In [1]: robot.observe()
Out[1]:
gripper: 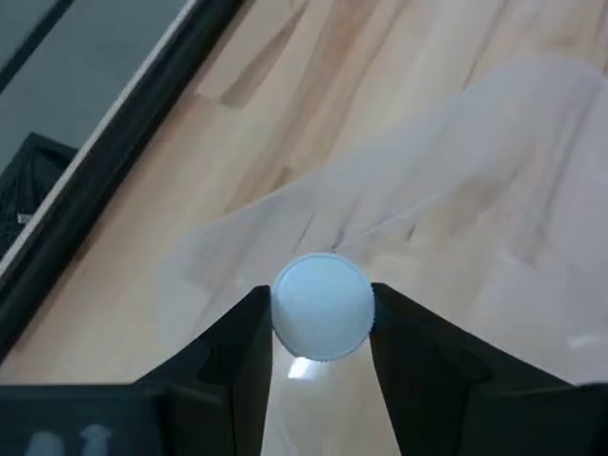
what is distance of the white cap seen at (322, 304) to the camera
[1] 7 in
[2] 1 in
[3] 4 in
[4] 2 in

3

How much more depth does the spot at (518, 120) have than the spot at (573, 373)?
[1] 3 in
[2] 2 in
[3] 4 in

2

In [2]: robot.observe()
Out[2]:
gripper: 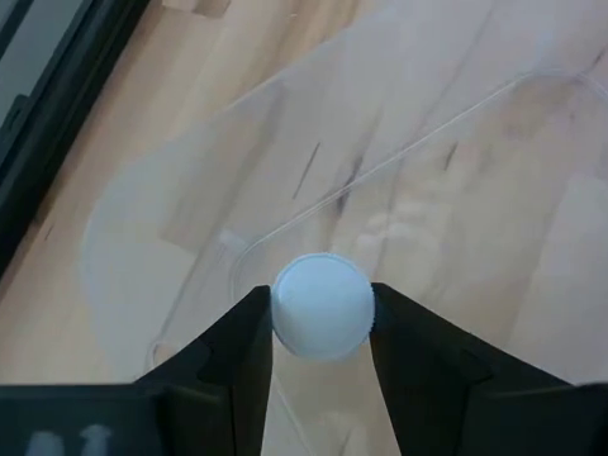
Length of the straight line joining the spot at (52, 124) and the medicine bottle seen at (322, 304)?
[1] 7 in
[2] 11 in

1

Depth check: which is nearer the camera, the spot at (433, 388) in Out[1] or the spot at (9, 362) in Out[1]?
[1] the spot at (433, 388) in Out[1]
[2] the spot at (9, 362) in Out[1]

1

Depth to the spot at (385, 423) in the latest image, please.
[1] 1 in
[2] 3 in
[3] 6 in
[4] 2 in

3

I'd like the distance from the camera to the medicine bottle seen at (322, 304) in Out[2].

4 in.

